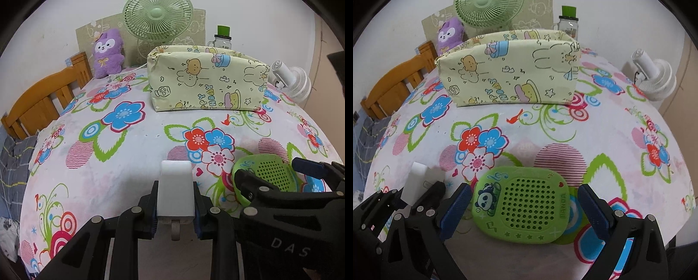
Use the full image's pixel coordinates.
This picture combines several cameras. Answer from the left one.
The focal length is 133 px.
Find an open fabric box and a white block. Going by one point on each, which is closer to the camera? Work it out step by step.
Open fabric box: pixel (207, 79), depth ≈ 16.8 cm
White block: pixel (176, 189), depth ≈ 9.0 cm
Comparison: 9.0 < 16.8
Closer: white block
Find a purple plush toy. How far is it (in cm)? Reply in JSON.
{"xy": [107, 53], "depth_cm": 36.0}
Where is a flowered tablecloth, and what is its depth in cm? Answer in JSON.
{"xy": [129, 155], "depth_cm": 16.2}
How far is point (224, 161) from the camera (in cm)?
14.9
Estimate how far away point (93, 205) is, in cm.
11.8
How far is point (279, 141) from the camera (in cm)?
16.5
